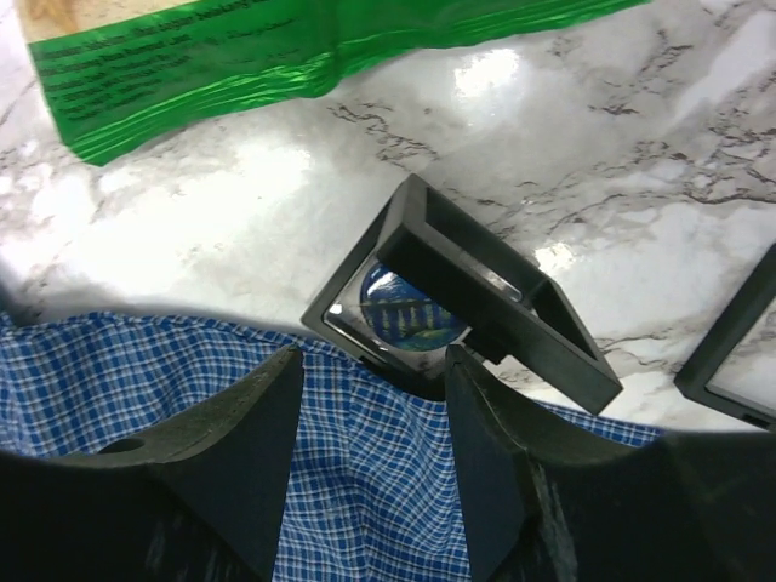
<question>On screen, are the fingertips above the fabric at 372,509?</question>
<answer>yes</answer>
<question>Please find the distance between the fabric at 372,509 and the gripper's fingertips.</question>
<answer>11.7 cm</answer>
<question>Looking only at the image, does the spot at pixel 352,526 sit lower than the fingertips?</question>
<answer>yes</answer>
